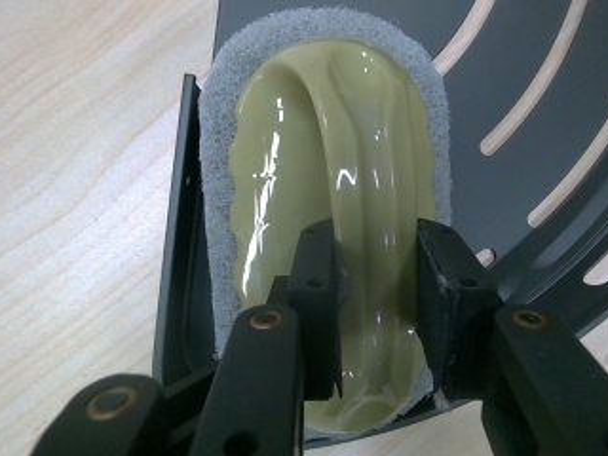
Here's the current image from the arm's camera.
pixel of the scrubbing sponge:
(333, 179)
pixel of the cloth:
Not in frame.
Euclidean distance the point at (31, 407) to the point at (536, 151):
24 cm.
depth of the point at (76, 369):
18 cm.
